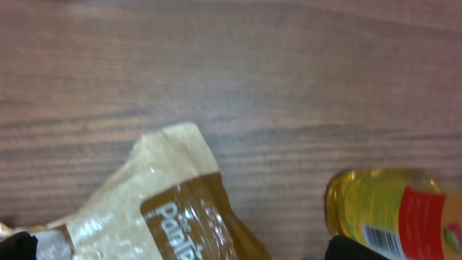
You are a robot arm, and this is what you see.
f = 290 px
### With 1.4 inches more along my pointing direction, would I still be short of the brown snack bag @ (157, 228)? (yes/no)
Yes.

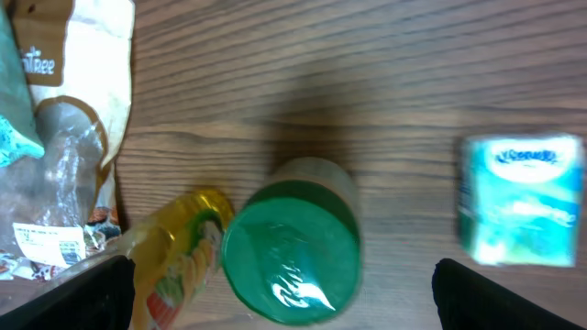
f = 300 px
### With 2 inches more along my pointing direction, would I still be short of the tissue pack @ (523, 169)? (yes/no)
Yes.

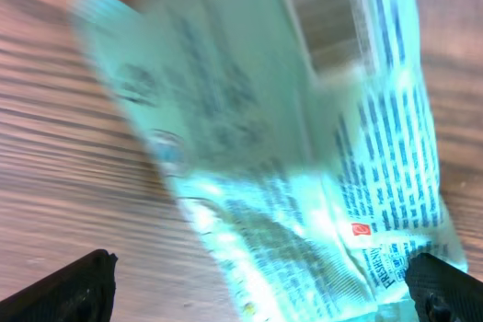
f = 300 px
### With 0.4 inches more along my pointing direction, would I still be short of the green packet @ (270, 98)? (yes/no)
Yes.

